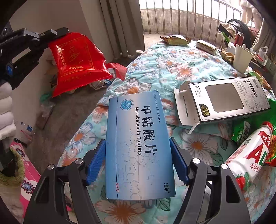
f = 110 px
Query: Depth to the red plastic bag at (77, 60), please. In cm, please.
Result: It's about 10.5cm away.
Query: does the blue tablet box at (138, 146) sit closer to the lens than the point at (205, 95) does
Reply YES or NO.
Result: YES
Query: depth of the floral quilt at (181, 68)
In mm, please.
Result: Looks like 216mm.
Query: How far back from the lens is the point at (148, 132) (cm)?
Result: Close to 11.1cm.
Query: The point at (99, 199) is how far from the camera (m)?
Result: That's 0.114m.
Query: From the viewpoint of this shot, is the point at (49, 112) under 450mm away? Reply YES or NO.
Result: NO
